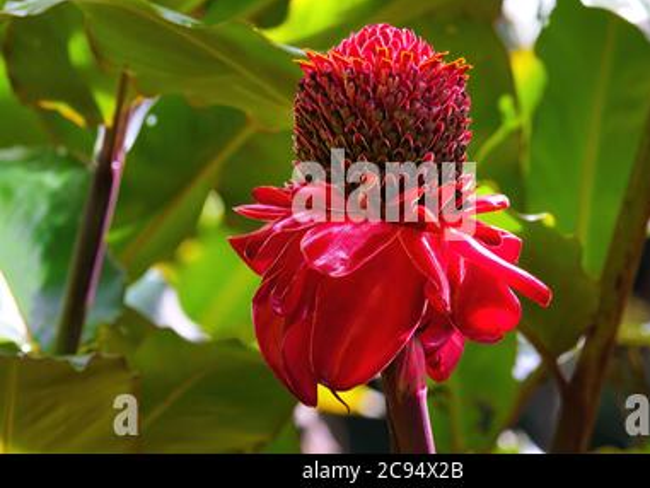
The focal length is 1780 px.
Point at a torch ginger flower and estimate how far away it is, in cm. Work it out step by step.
Location: (377, 263)
Opposite edges: (364, 383), (391, 28)
Size in pixels = sqrt((391 - 364)^2 + (383 - 28)^2) = 356 px
Physical size ≈ 12.9 cm
Depth = focal length * physical size / size in pixels = 1780 * 12.9 / 356 = 64.5 cm
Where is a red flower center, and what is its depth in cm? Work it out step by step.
Location: (383, 101)
Opposite edges: (295, 101), (468, 101)
Size in pixels = 468 - 295 = 173 px
Physical size ≈ 6.6 cm
Depth = focal length * physical size / size in pixels = 1780 * 6.6 / 173 = 67.9 cm
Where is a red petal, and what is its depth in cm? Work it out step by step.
Location: (365, 319)
Opposite edges: (323, 383), (406, 255)
Size in pixels = sqrt((406 - 323)^2 + (383 - 255)^2) = 153 px
Physical size ≈ 5.4 cm
Depth = focal length * physical size / size in pixels = 1780 * 5.4 / 153 = 62.8 cm
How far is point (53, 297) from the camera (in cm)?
88.1
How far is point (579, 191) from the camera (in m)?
0.952
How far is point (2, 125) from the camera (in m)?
0.974
